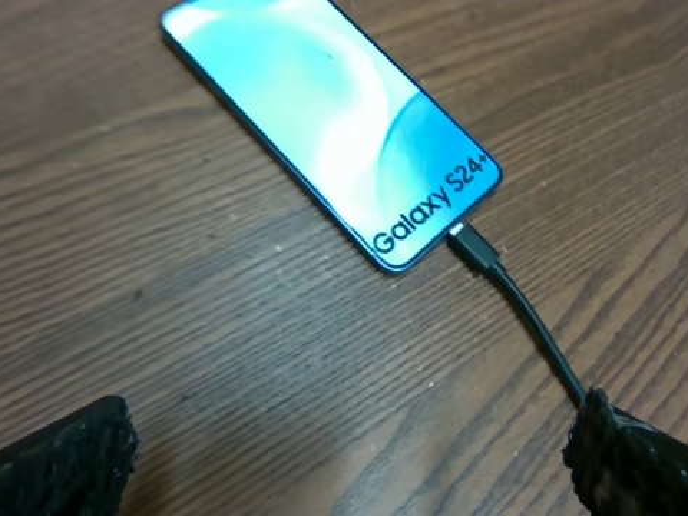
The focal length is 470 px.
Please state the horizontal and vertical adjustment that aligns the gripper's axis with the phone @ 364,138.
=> Right: 0.2 cm, up: 3.1 cm.
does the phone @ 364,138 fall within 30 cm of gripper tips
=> Yes.
